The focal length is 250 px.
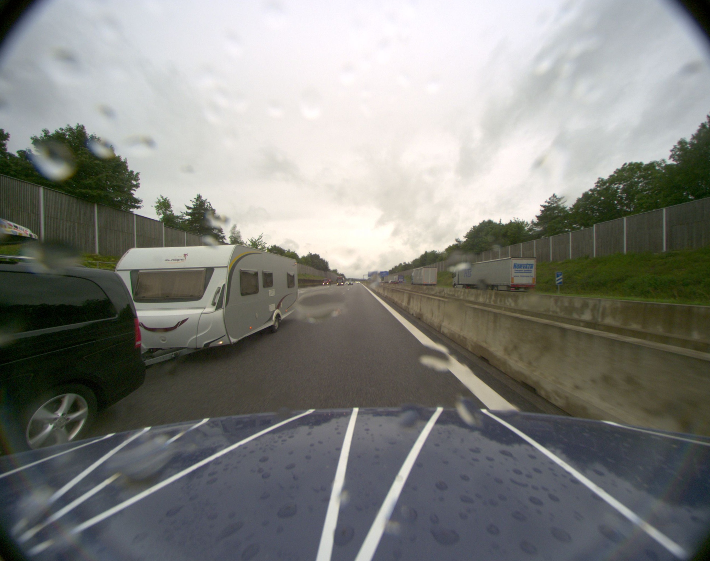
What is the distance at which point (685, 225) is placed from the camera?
84.6 feet

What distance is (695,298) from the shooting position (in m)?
19.3

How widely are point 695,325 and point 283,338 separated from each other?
9122 millimetres

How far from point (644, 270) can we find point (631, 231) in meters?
9.88

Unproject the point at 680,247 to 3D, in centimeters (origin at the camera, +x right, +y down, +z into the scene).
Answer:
(3399, -372, 2613)

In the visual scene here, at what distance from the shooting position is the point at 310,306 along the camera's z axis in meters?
16.7

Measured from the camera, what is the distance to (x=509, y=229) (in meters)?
60.2

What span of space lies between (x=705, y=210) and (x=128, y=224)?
191 ft

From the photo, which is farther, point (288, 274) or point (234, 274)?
point (288, 274)

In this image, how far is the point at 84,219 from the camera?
22.5 meters

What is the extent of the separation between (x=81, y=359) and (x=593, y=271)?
41.9 m

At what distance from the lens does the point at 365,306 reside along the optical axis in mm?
15660

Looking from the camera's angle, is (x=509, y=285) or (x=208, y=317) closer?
(x=208, y=317)

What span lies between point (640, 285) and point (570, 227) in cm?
2254

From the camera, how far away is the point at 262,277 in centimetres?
670

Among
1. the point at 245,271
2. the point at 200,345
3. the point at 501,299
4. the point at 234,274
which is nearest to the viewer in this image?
the point at 200,345

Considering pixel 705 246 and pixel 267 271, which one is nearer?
pixel 267 271

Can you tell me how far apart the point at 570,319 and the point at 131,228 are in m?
37.2

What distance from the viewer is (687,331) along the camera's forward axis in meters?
4.83

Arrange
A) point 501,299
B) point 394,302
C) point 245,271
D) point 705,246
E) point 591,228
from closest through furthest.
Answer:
point 245,271
point 501,299
point 394,302
point 705,246
point 591,228

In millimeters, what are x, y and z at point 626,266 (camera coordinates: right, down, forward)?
(30760, -1901, 28385)

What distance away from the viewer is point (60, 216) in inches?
810

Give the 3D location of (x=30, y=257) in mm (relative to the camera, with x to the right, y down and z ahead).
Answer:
(-2922, -229, 2238)
